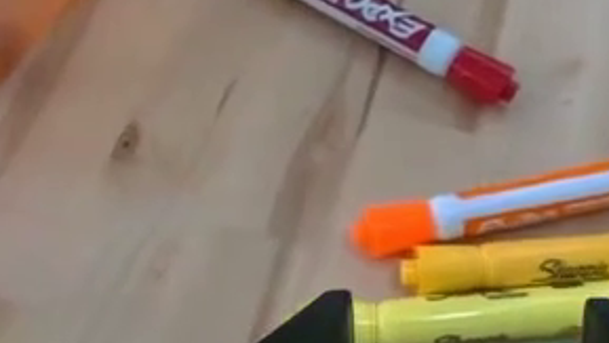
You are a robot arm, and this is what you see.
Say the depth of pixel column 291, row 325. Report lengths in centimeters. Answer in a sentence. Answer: In this image, the depth of pixel column 291, row 325 is roughly 9.2 cm.
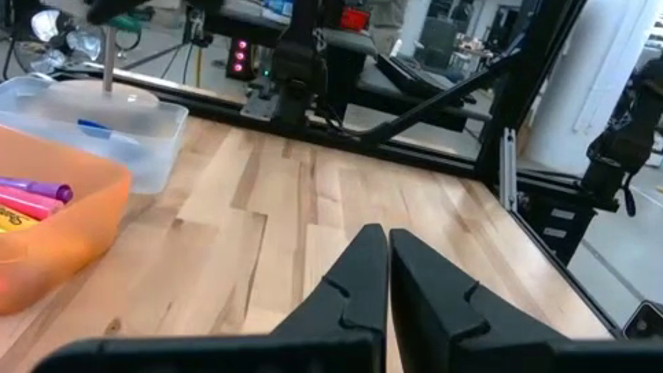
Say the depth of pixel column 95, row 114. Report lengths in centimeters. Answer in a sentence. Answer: In this image, the depth of pixel column 95, row 114 is roughly 46.7 cm.
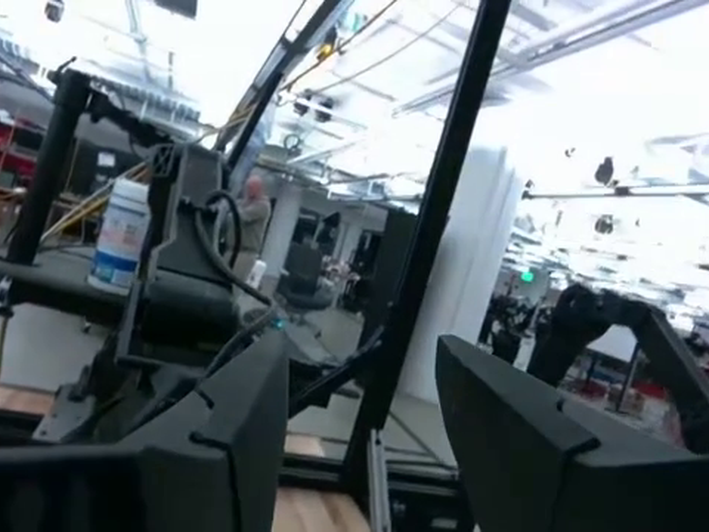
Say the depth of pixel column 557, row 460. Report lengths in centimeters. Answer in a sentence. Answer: In this image, the depth of pixel column 557, row 460 is roughly 6.3 cm.
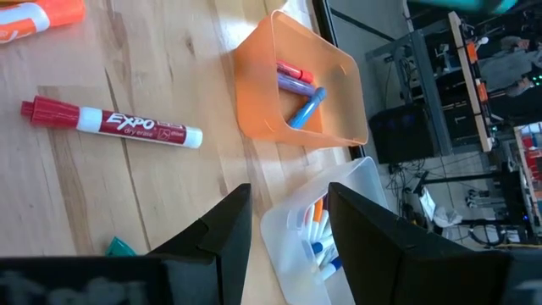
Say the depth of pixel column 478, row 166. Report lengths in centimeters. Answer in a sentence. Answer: In this image, the depth of pixel column 478, row 166 is roughly 330.6 cm.
